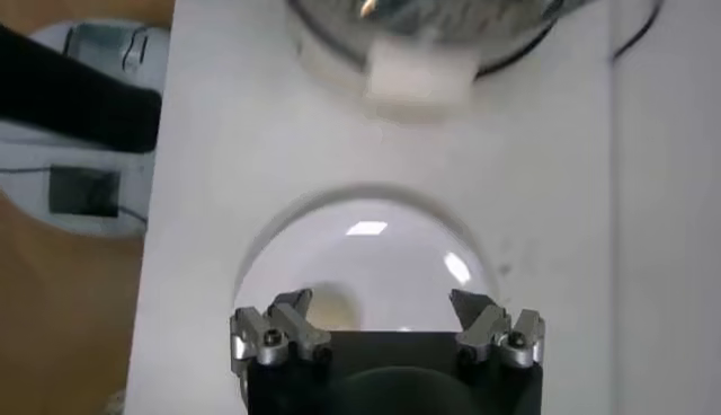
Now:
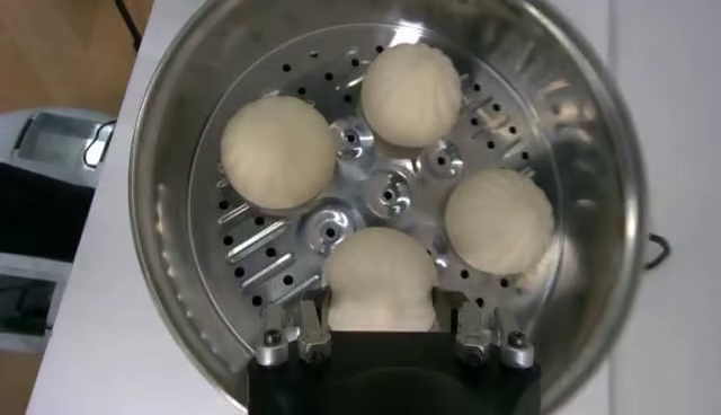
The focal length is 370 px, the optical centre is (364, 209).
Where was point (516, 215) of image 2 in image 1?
out of view
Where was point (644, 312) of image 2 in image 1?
[644, 93]
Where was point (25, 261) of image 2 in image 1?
[92, 154]
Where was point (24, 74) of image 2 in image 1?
[51, 0]
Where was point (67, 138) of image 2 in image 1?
[107, 46]
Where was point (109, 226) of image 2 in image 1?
[190, 38]
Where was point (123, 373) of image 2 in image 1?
[218, 149]
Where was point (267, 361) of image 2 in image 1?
on the gripper
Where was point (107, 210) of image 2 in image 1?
[186, 25]
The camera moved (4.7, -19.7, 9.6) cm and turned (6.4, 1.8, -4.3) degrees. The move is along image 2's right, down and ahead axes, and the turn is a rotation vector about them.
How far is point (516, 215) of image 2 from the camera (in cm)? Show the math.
Same point in image 1: out of view, so can't triangulate
Depth: about 23.2 cm
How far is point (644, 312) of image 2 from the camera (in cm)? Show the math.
Same point in image 1: (644, 93)
Lens distortion: small
With the camera's turn undone = (644, 93) rotated by (-6.4, -1.8, 4.3) degrees = (626, 159)
Parallax in y = 159 - 312 = -153 px
Pixels from centre = 159 - 209 = -50 px
Depth = (focal length * move down - pixels from centre * move ahead) / parallax = (370 * (-19.7) - (-50) * 9.6) / (-153) = (-7289 - (-480)) / (-153) = -6809 / (-153) = 44.5 cm
